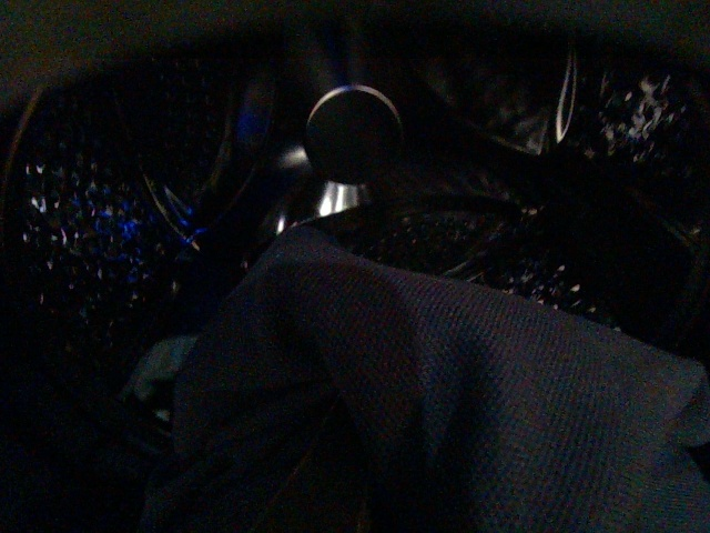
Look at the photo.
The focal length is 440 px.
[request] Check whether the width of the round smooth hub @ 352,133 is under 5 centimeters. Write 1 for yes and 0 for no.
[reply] 0
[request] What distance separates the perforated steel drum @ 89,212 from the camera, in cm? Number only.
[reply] 36.9
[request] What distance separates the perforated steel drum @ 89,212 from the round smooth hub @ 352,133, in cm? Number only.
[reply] 27.1
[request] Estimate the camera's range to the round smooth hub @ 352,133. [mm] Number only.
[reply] 488
